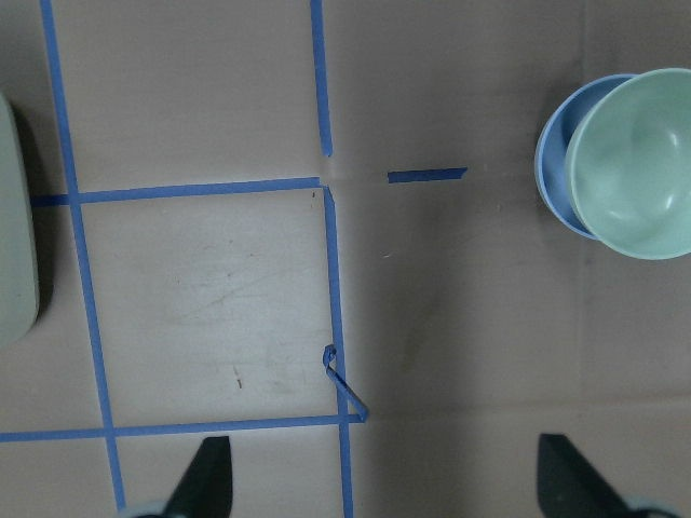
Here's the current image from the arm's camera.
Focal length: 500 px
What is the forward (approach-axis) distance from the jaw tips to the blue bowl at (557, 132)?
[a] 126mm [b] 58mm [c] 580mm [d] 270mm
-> d
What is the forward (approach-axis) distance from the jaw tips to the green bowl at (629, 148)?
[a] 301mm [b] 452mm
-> a
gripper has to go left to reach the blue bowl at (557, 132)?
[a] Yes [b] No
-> b
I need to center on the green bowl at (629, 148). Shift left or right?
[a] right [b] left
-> a
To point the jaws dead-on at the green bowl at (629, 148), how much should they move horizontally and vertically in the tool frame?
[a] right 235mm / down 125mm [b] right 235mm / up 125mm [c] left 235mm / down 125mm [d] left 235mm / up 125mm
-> b
